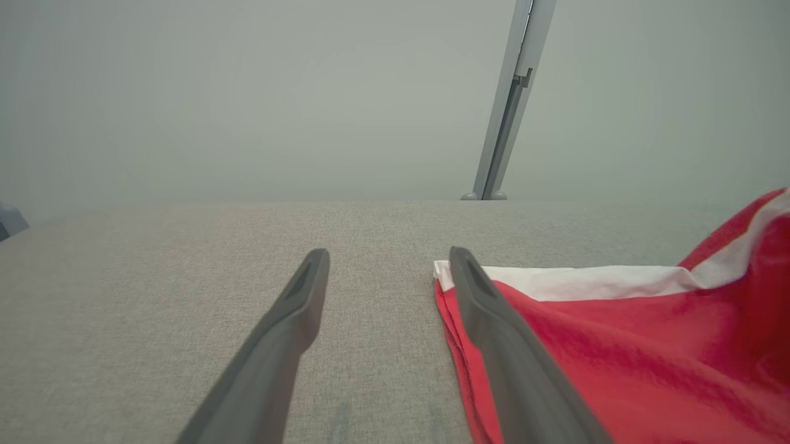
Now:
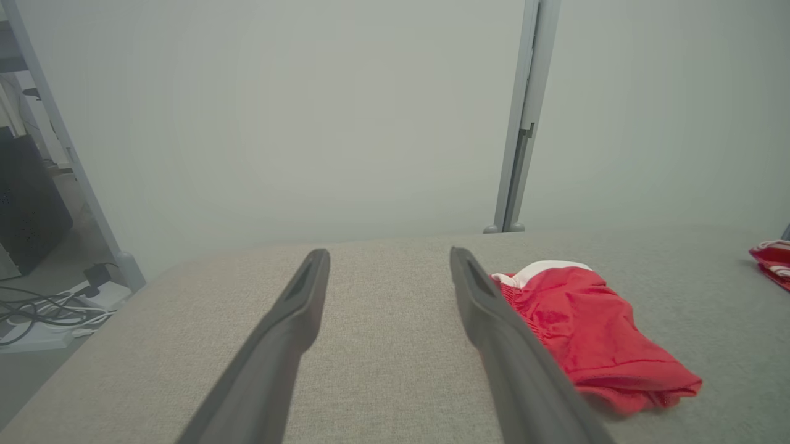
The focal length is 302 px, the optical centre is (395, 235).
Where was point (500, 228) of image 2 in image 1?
[479, 195]
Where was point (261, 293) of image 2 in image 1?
[129, 272]
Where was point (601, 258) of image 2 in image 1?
[616, 239]
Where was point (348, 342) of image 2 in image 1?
hidden
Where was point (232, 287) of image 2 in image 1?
[90, 260]
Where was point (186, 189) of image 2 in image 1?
[79, 124]
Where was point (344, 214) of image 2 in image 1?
[294, 169]
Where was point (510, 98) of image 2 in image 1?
[506, 32]
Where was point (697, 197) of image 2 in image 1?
[690, 175]
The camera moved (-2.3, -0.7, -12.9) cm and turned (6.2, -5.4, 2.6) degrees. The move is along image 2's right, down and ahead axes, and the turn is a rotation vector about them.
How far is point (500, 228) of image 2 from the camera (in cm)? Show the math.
In image 1: (479, 195)
Lens distortion: small
With the camera's turn undone = (479, 195) rotated by (-6.2, 5.4, -2.6) degrees = (508, 223)
Parallax in x = 508 - 500 = 8 px, too small to triangulate
Estimated depth ~ 84.8 cm
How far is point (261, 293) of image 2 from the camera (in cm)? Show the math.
In image 1: (129, 272)
Lens distortion: too large to triangulate
Estimated depth ~ 38.4 cm
